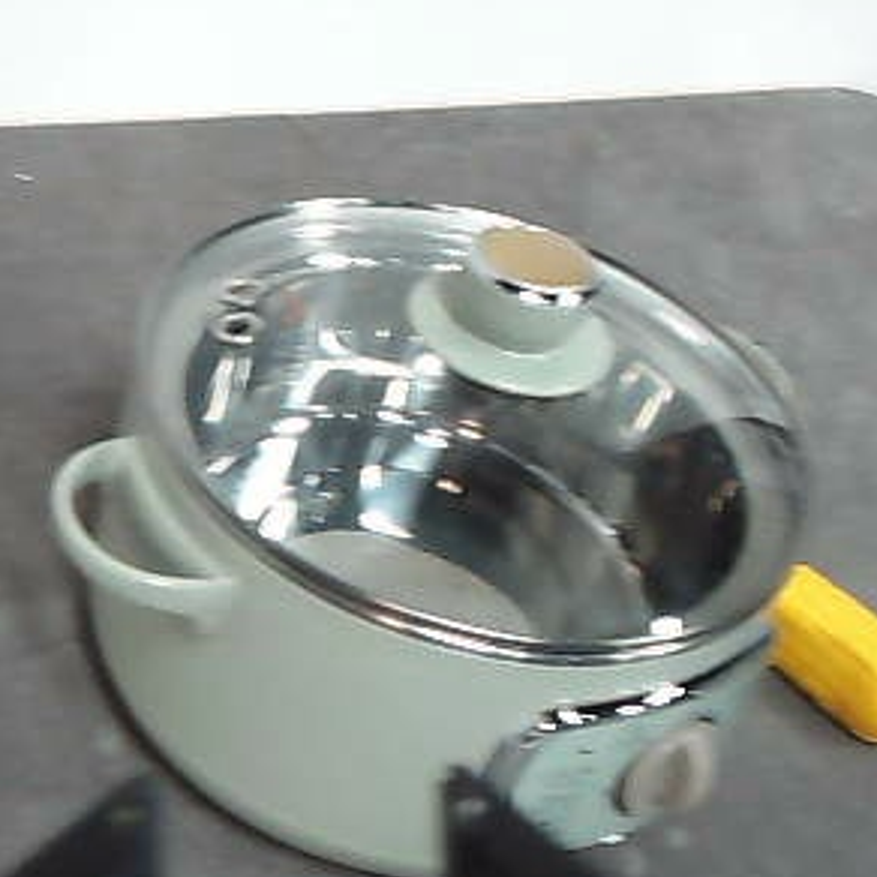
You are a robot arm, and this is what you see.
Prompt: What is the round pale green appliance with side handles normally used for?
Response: It is normally used for cooking food.

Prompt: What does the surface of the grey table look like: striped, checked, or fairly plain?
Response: Fairly plain, with faint mottling

Prompt: how wide would u say the sage-green round cooker pot located at (310,704) is
Response: 21.5 cm

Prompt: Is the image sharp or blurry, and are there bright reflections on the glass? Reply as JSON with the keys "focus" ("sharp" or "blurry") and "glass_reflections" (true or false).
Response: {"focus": "blurry", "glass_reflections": true}

